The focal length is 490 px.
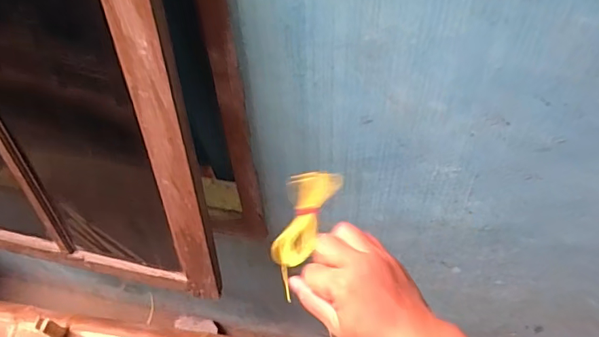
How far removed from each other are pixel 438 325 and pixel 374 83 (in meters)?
0.302

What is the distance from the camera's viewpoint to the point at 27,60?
1.068 meters

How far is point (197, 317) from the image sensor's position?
146.4 centimetres

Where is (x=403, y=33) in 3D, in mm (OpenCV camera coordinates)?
(113, -146, 533)

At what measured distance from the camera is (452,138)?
640 mm

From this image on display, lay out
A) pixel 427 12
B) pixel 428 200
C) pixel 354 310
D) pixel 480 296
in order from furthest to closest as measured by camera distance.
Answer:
pixel 480 296, pixel 428 200, pixel 427 12, pixel 354 310

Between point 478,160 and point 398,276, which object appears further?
point 478,160

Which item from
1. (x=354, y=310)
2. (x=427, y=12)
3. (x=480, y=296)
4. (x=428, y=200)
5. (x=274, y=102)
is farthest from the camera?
(x=480, y=296)

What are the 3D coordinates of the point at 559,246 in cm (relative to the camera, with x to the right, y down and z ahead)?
(40.8, 12.2, 77.3)

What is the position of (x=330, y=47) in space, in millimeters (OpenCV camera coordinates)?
(36, -140, 573)

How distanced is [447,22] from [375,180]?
29.5cm

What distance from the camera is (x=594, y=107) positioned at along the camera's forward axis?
548mm

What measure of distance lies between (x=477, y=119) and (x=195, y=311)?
1113mm

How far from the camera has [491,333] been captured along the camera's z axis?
3.593 feet

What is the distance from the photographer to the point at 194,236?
755 millimetres

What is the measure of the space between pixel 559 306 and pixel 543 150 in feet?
1.523

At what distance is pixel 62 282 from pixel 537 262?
1.453 meters

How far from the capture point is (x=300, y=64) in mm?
605

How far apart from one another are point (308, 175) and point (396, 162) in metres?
0.277

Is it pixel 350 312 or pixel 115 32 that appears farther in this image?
pixel 115 32

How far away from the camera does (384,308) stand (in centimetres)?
41.5

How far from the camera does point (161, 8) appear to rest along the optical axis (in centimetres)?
49.8
